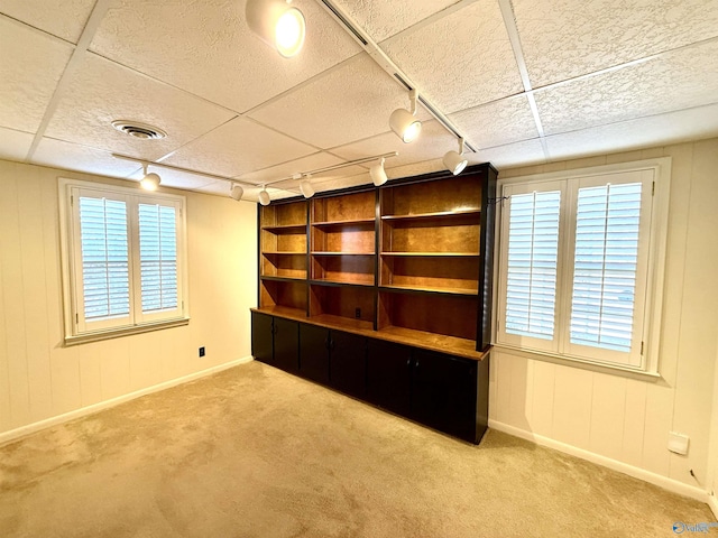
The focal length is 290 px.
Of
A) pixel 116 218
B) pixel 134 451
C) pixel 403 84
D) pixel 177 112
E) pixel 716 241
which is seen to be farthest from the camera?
pixel 116 218

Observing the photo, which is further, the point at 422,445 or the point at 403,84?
the point at 422,445

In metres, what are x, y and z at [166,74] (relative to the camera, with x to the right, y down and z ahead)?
(-0.82, -0.83, 1.24)

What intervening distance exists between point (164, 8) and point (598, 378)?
10.9 feet

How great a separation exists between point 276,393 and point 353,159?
271 centimetres

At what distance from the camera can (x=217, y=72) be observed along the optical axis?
1.22 meters

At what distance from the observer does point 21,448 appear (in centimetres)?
238

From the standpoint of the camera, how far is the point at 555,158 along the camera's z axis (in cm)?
234

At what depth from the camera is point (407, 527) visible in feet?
5.70

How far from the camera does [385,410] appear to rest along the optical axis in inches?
119

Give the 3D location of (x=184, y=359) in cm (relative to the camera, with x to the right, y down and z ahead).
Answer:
(-219, 113, 364)

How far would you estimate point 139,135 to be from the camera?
187 centimetres

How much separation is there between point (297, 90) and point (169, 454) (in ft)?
9.21

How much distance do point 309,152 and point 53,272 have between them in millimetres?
2669

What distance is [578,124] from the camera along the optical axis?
1734 mm

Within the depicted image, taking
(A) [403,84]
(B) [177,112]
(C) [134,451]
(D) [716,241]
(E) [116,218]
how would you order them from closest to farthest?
(A) [403,84] < (B) [177,112] < (D) [716,241] < (C) [134,451] < (E) [116,218]

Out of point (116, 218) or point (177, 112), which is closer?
point (177, 112)

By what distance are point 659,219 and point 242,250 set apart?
4.40 metres

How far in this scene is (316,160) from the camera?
241 centimetres

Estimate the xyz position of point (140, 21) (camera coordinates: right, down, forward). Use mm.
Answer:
(-726, -823, 967)

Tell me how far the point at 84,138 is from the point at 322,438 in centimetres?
289

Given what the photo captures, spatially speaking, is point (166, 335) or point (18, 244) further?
point (166, 335)

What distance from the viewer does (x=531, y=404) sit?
2578 mm
